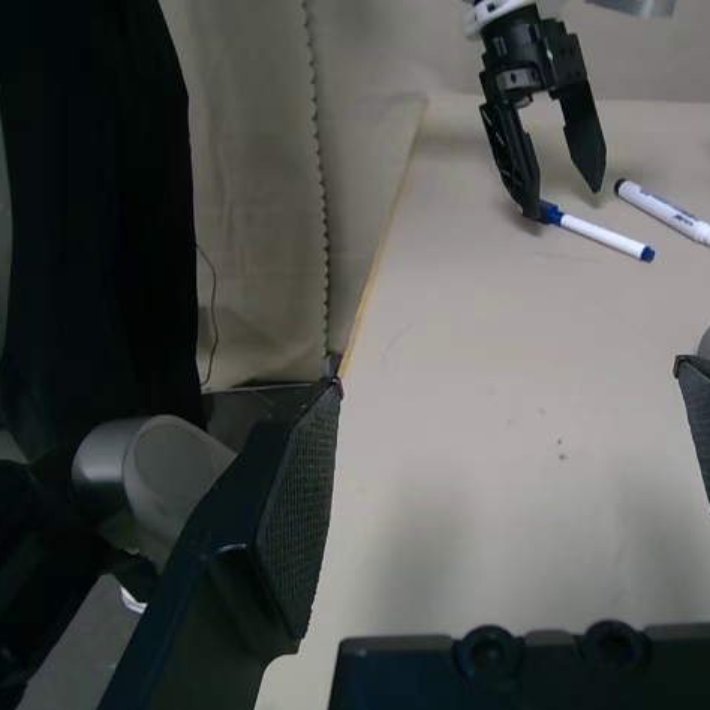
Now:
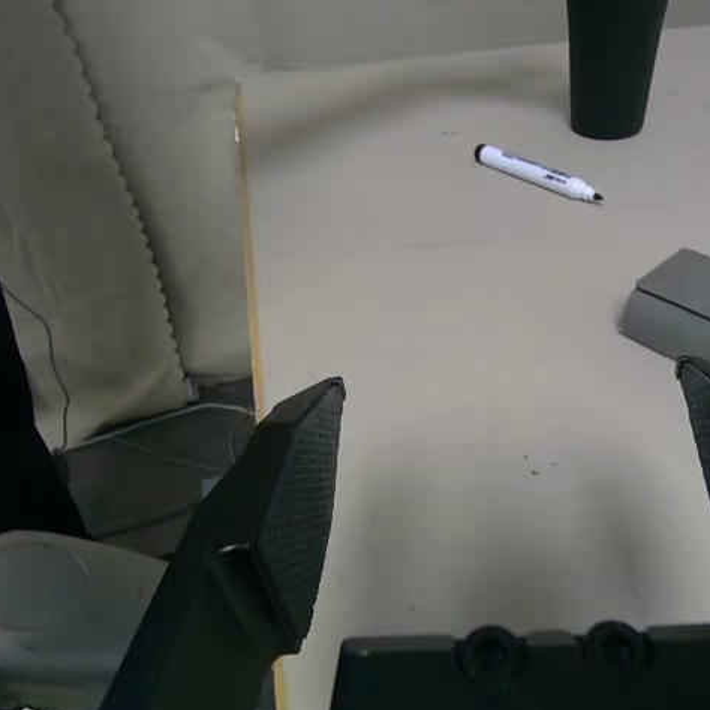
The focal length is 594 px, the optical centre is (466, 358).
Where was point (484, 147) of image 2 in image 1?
[624, 182]
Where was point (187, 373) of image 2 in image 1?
[329, 352]
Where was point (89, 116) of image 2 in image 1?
[307, 116]
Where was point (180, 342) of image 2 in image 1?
[330, 324]
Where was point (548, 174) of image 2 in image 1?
[678, 214]
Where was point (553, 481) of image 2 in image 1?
[579, 470]
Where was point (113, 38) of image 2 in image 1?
[342, 55]
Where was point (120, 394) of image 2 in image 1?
[271, 357]
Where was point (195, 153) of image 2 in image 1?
[383, 161]
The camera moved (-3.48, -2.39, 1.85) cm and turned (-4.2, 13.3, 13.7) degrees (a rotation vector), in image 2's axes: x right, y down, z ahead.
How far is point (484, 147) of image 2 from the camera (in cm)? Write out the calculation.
In image 1: (624, 182)
Lens distortion: small
Corrected for the turn = (624, 182) rotated by (4.2, -13.3, -13.7) degrees = (435, 123)
Shift in x = 435 - 484 = -49 px
Pixels from centre = 435 - 466 = -31 px
Depth = (focal length * move right - pixels from centre * move ahead) / shift = (594 * (-3.48) - (-31) * 1.85) / (-49) = (-2067.12 - (-57.35)) / (-49) = -2009.77 / (-49) = 41.0 cm
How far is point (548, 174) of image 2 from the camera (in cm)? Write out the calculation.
In image 1: (678, 214)
Lens distortion: small
Corrected for the turn = (678, 214) rotated by (4.2, -13.3, -13.7) degrees = (493, 146)
Shift in x = 493 - 548 = -55 px
Pixels from centre = 493 - 466 = 27 px
Depth = (focal length * move right - pixels from centre * move ahead) / shift = (594 * (-3.48) - 27 * 1.85) / (-55) = (-2067.12 - 49.95) / (-55) = -2117.07 / (-55) = 38.5 cm
